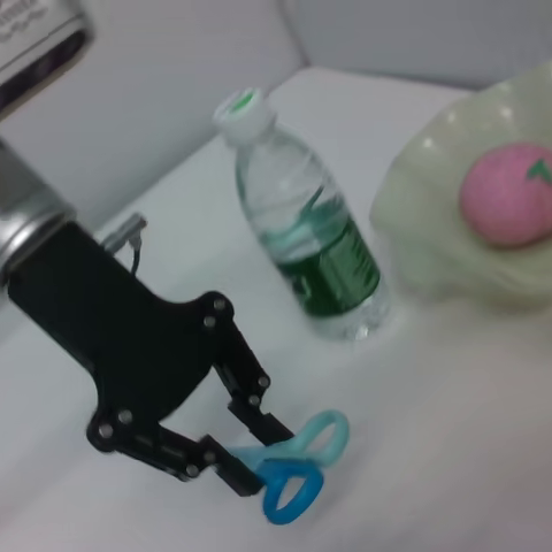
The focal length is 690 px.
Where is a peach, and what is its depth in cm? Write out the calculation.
Position in the image: (516, 193)
Edge pixels: (511, 145), (511, 246)
Size in pixels = 246 - 145 = 101 px
Actual size ≈ 6.3 cm
Depth = focal length × actual size / size in pixels = 690 × 6.3 / 101 = 43.0 cm
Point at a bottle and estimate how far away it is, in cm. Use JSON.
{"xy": [307, 228], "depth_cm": 42.0}
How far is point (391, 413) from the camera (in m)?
0.41
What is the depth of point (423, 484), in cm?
37.1
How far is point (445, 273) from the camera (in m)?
0.42
